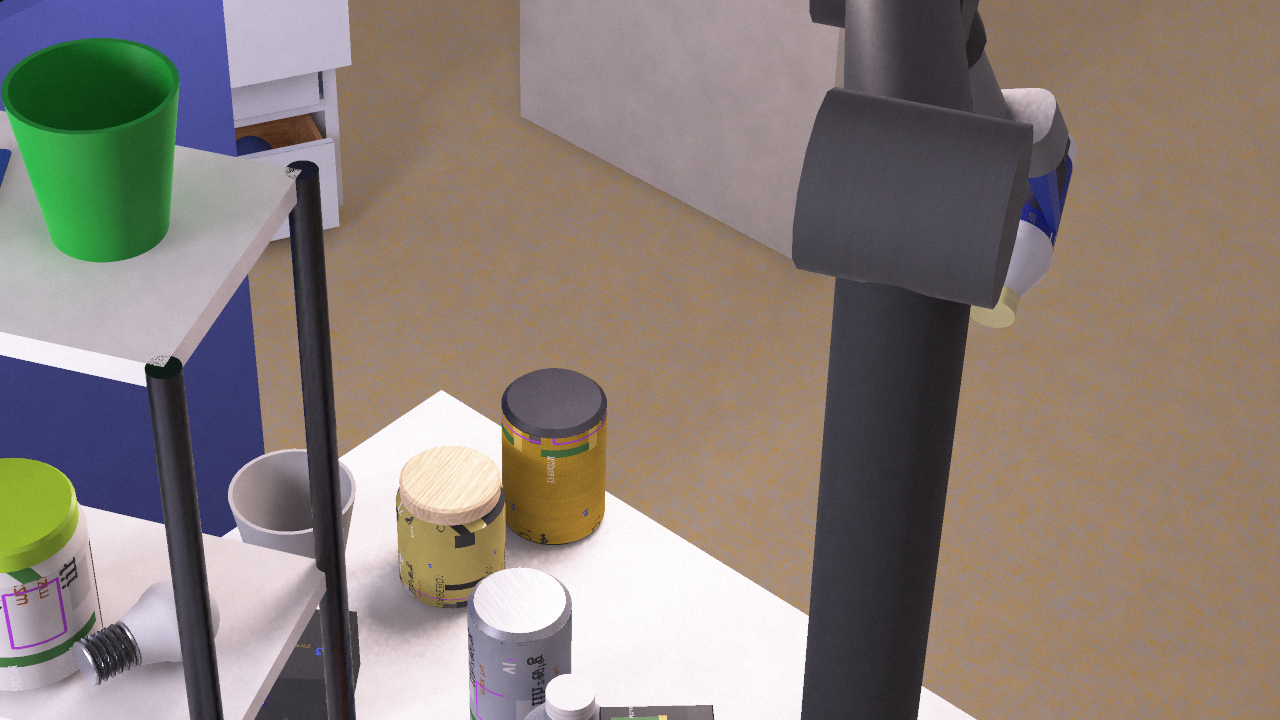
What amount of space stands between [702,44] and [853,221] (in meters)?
2.151

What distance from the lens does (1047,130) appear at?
149.6 cm

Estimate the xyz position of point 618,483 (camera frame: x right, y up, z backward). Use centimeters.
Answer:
(-2.5, -14.4, -291.3)

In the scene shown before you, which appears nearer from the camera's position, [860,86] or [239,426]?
[860,86]

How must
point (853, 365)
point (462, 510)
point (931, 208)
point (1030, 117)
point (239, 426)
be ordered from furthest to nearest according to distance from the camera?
point (239, 426) > point (462, 510) > point (1030, 117) > point (853, 365) > point (931, 208)

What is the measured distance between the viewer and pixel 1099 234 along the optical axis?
130.58 inches

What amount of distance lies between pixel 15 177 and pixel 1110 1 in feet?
9.221

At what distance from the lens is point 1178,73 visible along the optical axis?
11.900ft

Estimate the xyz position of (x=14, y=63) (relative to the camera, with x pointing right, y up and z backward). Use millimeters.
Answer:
(-439, 208, -1754)

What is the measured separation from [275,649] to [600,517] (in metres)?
0.503

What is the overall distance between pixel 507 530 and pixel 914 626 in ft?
2.004

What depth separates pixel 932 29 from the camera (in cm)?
121.1

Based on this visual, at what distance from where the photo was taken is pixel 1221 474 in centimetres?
295.3

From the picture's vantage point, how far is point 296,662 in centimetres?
162.1

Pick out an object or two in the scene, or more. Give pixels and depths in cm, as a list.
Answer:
- bulb [137, 636]: 128.1 cm
- cup [100, 169]: 110.3 cm

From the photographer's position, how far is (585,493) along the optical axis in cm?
176.1

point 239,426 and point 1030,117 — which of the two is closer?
point 1030,117

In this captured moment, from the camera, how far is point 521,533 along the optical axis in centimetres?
178.5
